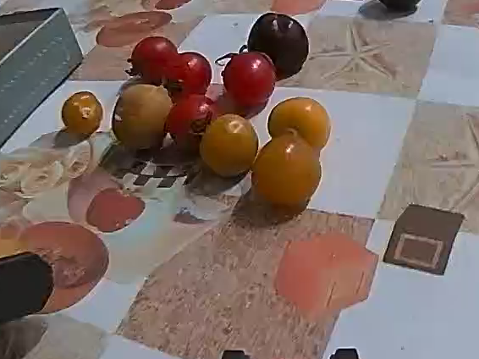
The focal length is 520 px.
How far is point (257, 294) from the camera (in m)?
0.15
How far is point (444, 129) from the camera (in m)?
0.18
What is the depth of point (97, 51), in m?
0.28
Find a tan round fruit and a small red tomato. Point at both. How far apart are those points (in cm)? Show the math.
Tan round fruit: pixel (140, 107), depth ≈ 19.3 cm
Small red tomato: pixel (249, 73), depth ≈ 20.0 cm
Offset across the image ≈ 4.4 cm
Depth offset = 20.0 - 19.3 = 0.7 cm
Distance = √(offset across the image² + depth offset²) = √(4.4² + 0.7²) = 4.5 cm
